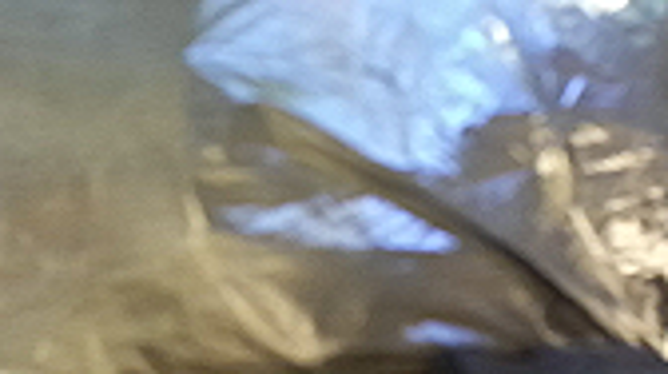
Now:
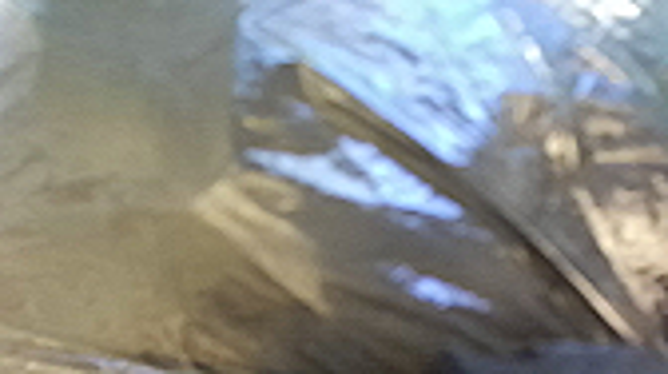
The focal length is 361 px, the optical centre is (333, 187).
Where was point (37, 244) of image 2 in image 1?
out of view
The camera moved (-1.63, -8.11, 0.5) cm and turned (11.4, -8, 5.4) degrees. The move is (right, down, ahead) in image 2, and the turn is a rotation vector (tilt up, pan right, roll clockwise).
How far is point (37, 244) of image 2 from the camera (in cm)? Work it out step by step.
Match in image 1: out of view, so can't triangulate
Depth ~ 22.7 cm
